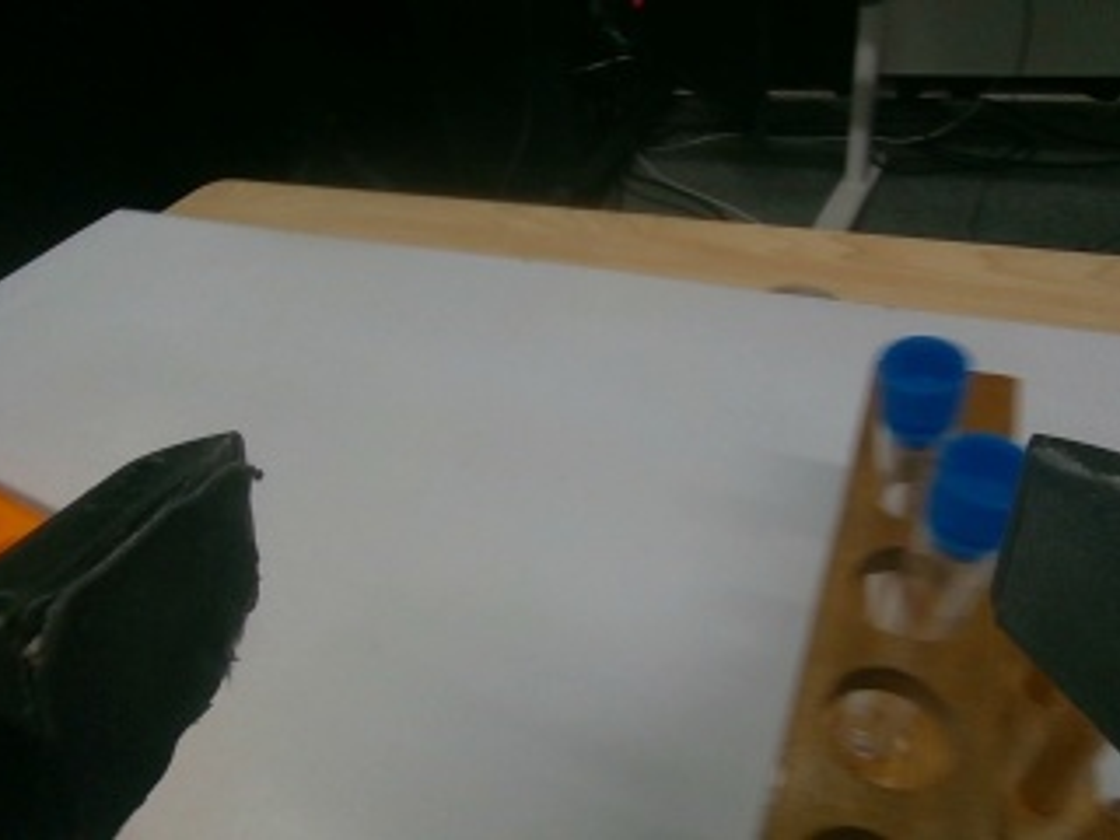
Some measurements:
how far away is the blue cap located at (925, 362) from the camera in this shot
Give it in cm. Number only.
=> 14.6
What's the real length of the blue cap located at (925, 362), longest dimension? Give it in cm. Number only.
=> 2.1
